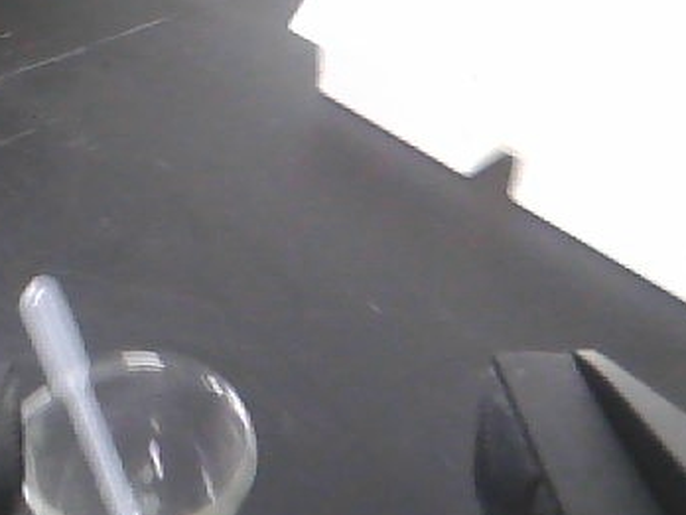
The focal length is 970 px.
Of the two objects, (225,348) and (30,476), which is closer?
(30,476)

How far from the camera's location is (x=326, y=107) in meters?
0.65

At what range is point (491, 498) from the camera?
11.8cm

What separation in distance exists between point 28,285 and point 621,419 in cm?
40.6

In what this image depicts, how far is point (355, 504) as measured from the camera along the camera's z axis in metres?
0.41

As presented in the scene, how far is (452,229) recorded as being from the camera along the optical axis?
22.20 inches

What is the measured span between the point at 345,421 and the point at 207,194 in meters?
0.18

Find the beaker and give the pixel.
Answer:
(146, 502)

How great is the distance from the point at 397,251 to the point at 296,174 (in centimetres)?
8.7

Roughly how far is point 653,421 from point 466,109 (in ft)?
1.50

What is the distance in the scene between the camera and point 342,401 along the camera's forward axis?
453mm

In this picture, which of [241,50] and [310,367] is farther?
[241,50]

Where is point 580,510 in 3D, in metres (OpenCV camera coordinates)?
(0.026, 0.027, 0.113)

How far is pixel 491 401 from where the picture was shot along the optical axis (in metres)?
0.12

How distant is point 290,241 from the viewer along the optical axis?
543 mm

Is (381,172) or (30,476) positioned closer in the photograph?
(30,476)

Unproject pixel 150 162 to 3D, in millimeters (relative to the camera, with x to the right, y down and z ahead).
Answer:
(-118, -58, 590)

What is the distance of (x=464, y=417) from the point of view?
45.7 centimetres
